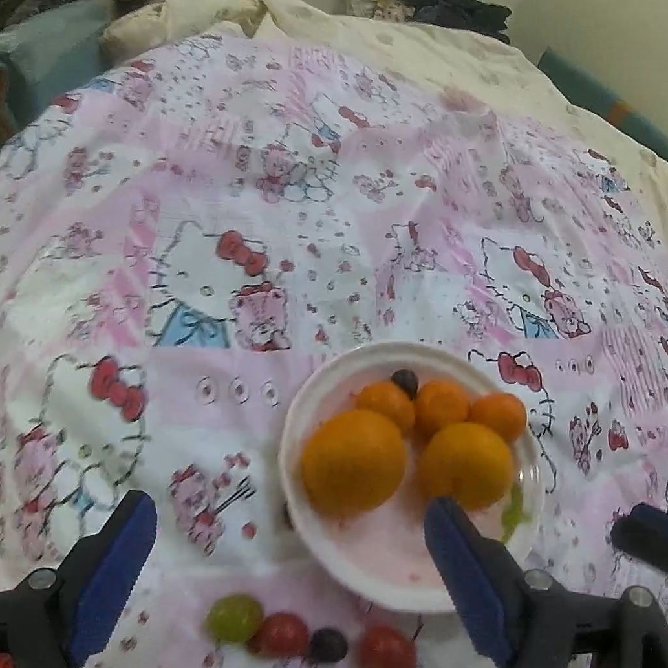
<question>If the medium orange at x=500, y=410 must leave the photo by the nearest side, which way does it travel, right or left?</question>
<answer>right</answer>
<question>Would sliding the small dark round fruit at x=327, y=646 a little leftward in the image bring it nearer to the medium orange at x=500, y=410?</question>
<answer>no</answer>
<question>Suppose the gripper picks items starting from the bottom of the frame and working up. Which of the biggest orange at x=352, y=460 or the small dark round fruit at x=327, y=646 does it pick first?</question>
<answer>the small dark round fruit</answer>
